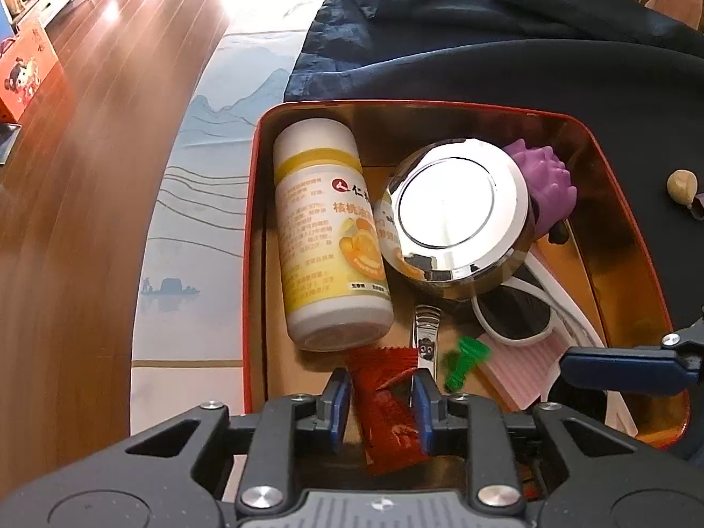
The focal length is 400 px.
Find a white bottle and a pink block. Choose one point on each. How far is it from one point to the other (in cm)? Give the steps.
White bottle: at (327, 241), depth ≈ 15.9 cm
Pink block: at (520, 366), depth ≈ 18.0 cm
Offset across the image ≈ 10.4 cm
Depth offset = 18.0 - 15.9 = 2.1 cm
Total distance = √(offset across the image² + depth offset²) = √(10.4² + 2.1²) = 10.6 cm
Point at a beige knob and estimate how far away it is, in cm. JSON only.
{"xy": [681, 185], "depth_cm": 25.6}
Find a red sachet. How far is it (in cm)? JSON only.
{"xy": [385, 420], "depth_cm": 15.5}
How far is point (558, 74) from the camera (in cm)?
27.9
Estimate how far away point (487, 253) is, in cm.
16.7
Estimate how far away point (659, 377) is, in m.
0.12
